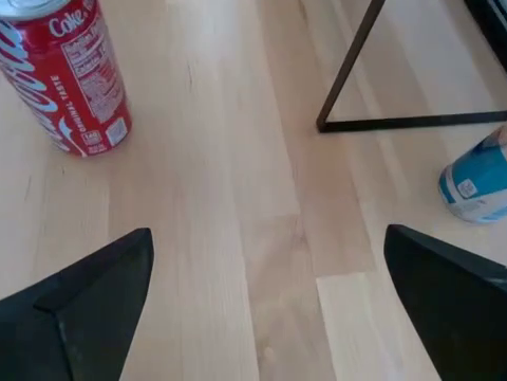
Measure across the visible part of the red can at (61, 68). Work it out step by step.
Physical span ≈ 5.8 cm
Endpoints: (12, 83), (113, 53)
Apparent span = sqrt((113 - 12)^2 + (83 - 53)^2) = 105 px
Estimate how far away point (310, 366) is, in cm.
21.2
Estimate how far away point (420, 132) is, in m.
0.301
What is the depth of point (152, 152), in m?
0.269
